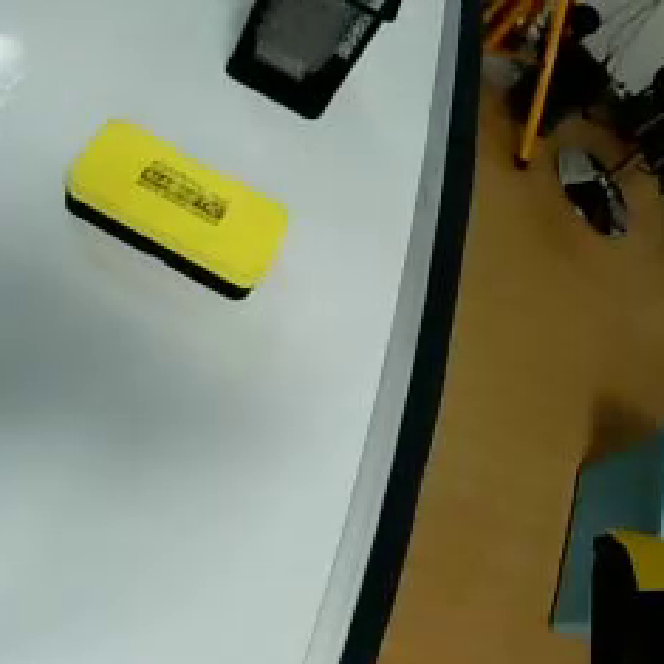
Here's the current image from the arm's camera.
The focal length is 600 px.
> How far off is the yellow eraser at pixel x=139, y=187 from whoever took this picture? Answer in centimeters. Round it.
About 29 centimeters.
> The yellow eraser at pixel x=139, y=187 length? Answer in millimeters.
About 112 millimeters.
